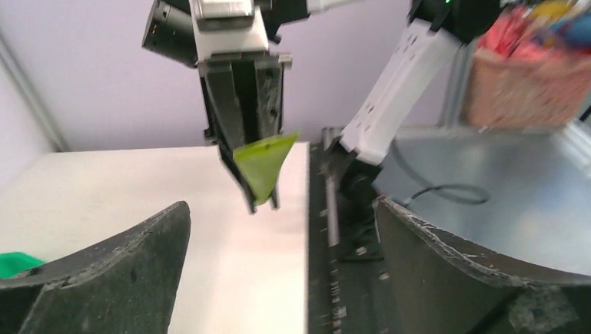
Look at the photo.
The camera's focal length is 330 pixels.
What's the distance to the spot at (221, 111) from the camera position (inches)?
It's roughly 10.4 inches from the lens.
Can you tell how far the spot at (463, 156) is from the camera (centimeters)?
It's 71.8 centimeters away.
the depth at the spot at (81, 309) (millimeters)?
That's 69 millimeters.
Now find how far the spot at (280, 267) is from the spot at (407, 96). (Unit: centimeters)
Straight line: 31.6 centimeters.
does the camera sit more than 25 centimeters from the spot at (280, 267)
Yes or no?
Yes
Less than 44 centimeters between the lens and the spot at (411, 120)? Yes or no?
No
